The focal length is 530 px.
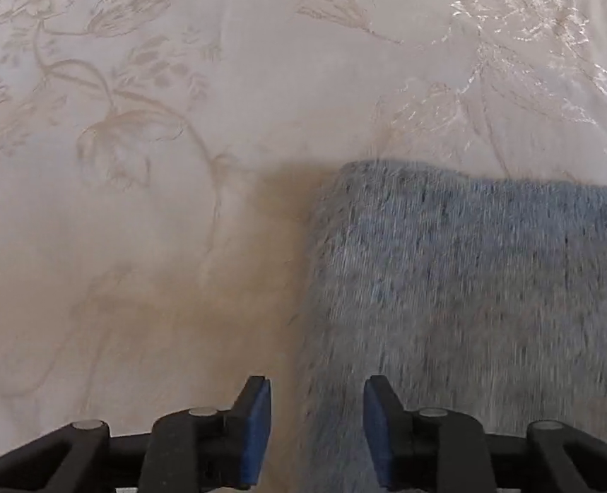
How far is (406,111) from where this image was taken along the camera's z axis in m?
0.248

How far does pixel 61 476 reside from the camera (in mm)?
73

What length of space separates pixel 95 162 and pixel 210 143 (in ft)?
0.186

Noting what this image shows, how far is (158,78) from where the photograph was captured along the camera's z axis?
257 mm

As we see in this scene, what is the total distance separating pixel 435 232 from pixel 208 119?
12.1 centimetres

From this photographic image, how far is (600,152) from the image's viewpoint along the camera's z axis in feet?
0.796

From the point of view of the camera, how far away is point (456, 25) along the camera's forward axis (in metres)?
0.279

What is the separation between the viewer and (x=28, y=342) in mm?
198

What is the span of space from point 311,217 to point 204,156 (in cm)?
5.8

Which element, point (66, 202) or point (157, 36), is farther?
point (157, 36)

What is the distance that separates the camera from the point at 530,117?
0.821ft

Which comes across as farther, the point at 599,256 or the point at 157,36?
the point at 157,36

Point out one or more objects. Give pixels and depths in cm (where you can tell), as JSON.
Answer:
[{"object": "cream bedspread", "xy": [100, 87], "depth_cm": 25.5}, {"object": "grey-blue knit pants", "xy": [560, 314]}]

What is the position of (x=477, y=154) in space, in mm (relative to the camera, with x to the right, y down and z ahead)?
(82, -44, 239)

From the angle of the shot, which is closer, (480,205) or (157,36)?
(480,205)

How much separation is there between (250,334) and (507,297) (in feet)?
0.324

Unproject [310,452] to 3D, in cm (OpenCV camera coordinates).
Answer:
(0.2, 6.9, 16.7)

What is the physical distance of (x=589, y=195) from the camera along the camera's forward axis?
0.199 m
